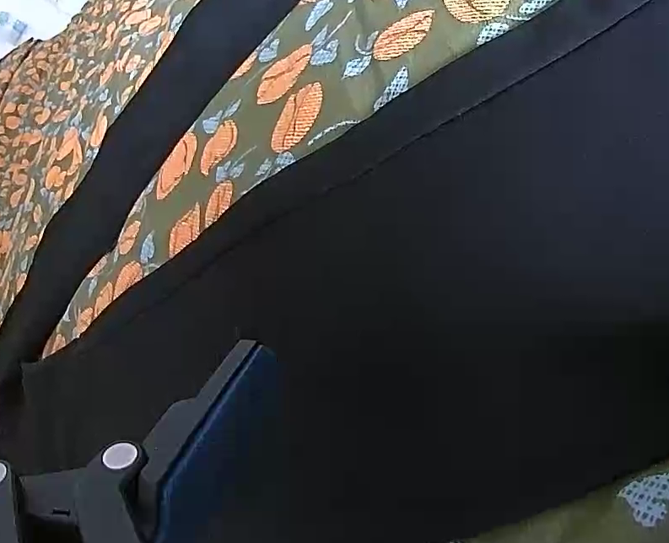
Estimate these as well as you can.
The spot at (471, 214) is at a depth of 15.3 centimeters.
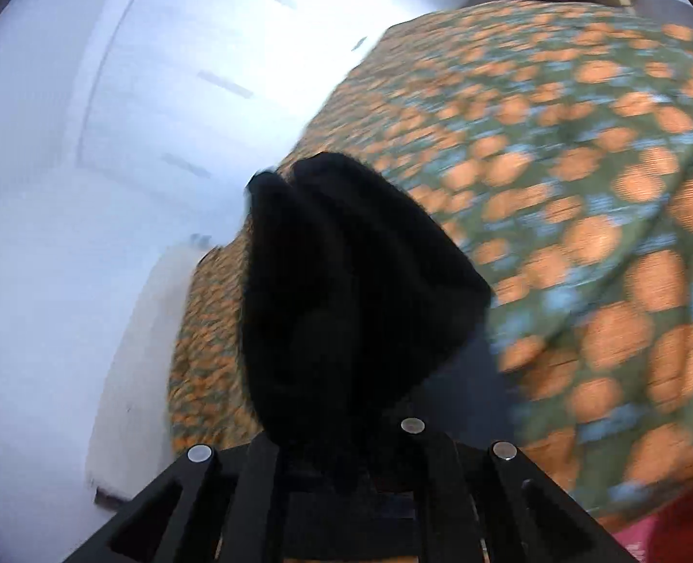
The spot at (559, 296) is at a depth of 19.9 centimeters.
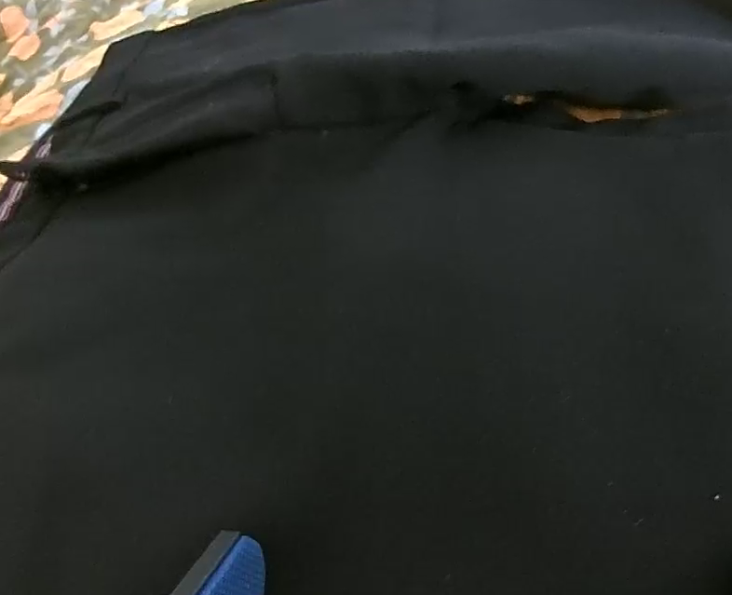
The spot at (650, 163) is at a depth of 15.1 centimeters.
